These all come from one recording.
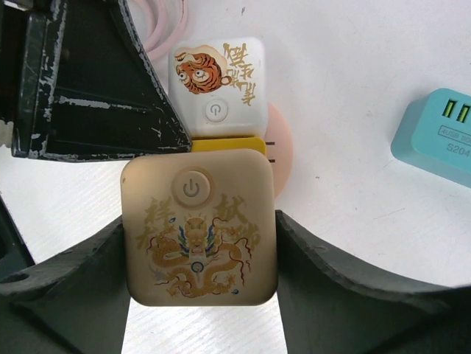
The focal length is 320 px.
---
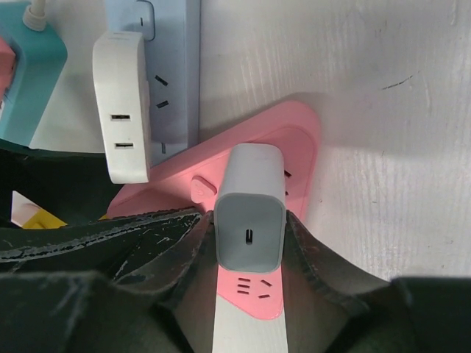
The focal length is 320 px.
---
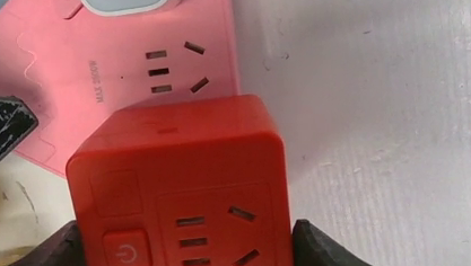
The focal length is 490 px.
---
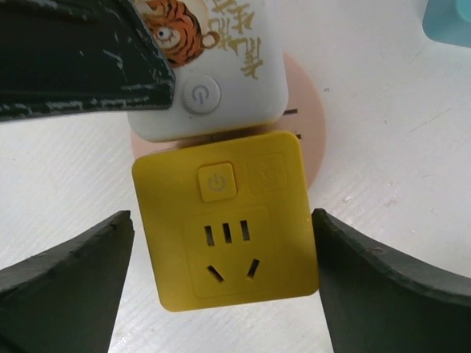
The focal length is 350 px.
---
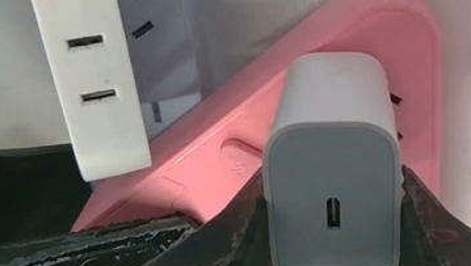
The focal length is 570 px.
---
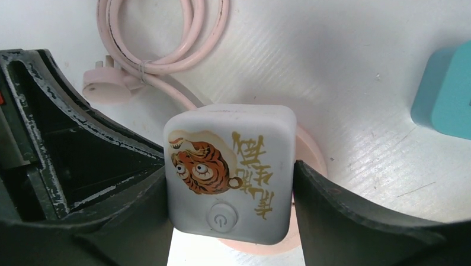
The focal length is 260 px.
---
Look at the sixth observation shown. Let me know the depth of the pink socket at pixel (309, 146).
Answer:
Depth: 17.8 cm.
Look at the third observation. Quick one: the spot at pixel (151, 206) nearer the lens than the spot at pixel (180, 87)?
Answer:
Yep.
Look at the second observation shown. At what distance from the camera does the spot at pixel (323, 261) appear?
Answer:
8.5 cm, roughly.
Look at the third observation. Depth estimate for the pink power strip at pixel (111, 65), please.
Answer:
The camera is 18.4 cm from the pink power strip at pixel (111, 65).
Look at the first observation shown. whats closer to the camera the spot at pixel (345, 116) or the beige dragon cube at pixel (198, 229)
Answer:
The beige dragon cube at pixel (198, 229) is closer.
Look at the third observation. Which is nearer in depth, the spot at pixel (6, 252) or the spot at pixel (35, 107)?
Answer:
It's the spot at pixel (35, 107).
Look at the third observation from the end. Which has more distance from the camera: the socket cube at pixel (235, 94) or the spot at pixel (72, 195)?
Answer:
My answer is the spot at pixel (72, 195).
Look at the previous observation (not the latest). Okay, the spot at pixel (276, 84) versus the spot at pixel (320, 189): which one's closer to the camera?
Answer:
Should be the spot at pixel (320, 189).
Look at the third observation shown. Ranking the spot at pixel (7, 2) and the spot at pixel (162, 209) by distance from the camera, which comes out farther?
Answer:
Probably the spot at pixel (7, 2).
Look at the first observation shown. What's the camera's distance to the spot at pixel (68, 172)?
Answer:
26.9 cm.
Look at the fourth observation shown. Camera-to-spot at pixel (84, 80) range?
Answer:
Somewhere near 8.0 cm.
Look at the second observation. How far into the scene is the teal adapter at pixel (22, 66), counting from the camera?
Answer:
Looks like 22.7 cm.
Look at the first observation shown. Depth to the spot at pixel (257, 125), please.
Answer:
17.3 cm.
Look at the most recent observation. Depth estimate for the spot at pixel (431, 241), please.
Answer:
Roughly 4.6 cm.
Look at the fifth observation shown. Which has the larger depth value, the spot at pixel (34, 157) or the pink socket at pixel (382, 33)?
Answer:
The spot at pixel (34, 157) is farther.
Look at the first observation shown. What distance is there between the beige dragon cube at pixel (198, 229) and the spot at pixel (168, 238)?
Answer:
Best guess: 1.1 cm.
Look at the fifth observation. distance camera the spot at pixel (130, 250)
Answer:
Somewhere near 17.4 cm.
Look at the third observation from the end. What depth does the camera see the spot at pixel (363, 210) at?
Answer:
Roughly 20.6 cm from the viewpoint.
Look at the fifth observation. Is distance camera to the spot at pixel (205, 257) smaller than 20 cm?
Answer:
Yep.
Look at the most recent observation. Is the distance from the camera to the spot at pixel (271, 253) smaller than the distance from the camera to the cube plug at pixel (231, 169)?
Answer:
Nope.
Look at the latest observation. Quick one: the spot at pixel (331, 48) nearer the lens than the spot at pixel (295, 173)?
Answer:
Nope.
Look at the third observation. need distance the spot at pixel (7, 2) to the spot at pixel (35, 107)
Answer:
~4.0 cm
